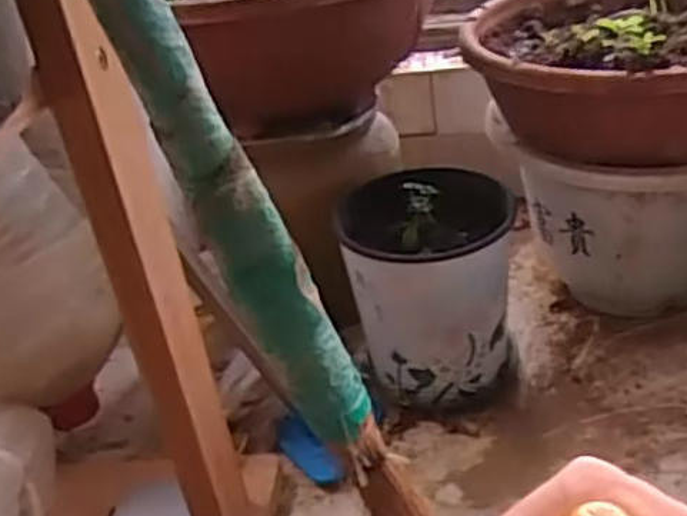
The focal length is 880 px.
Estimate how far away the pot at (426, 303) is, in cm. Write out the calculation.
Endpoints: (427, 167), (427, 411)
Actual size: about 22.1 cm
Size in the image = 411 - 167 = 244 px
Distance from the camera = focal length * actual size / size in the image = 880 * 22.1 / 244 = 79.7 cm
